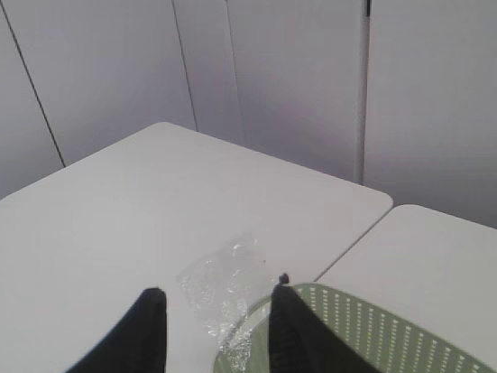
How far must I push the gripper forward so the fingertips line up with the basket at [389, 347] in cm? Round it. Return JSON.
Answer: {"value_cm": 23}
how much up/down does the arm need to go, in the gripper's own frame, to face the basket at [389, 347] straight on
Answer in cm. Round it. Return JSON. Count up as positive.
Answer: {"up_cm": -19}
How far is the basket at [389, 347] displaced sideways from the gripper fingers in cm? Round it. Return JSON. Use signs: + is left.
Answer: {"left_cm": -16}
